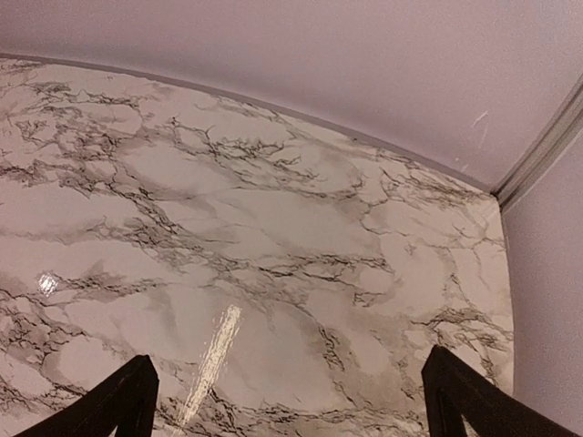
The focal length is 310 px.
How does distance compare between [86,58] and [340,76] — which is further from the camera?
[86,58]

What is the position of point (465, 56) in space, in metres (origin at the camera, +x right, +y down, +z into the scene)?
(0.220, -0.193, 0.304)

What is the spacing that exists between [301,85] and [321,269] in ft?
0.855

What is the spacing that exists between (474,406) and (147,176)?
0.332m

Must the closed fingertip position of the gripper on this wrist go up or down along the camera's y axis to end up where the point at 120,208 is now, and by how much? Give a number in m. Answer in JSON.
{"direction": "up", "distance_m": 0.059}

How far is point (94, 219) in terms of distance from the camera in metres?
0.271

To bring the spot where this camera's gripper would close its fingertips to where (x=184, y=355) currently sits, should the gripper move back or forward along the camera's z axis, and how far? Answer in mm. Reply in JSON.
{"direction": "forward", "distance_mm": 125}

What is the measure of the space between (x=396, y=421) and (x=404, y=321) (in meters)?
0.093

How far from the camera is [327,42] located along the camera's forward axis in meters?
0.351

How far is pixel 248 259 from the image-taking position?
0.911 feet

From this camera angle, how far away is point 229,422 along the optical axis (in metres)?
0.195

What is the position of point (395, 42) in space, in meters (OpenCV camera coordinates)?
(0.134, -0.210, 0.323)

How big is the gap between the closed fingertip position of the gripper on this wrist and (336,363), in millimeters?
162

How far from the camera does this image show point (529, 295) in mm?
306

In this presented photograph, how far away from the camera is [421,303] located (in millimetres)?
279

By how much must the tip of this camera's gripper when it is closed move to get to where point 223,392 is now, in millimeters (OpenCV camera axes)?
(-48, 81, 114)

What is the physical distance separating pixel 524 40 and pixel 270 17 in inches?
12.53

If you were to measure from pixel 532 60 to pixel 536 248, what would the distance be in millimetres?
244

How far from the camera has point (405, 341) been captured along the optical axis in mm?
254

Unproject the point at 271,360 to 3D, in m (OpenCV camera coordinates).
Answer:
(-0.010, 0.113, 0.228)

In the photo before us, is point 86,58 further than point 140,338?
Yes

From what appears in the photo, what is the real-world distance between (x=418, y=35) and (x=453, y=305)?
307mm

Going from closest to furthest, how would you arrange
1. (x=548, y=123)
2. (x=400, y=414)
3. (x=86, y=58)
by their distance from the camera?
(x=400, y=414)
(x=548, y=123)
(x=86, y=58)

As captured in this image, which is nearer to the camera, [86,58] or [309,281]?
[309,281]

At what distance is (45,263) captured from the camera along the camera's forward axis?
23.4cm

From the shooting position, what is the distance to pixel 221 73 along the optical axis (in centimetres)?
42.5

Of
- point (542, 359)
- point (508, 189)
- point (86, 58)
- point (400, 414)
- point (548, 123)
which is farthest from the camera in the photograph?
point (86, 58)
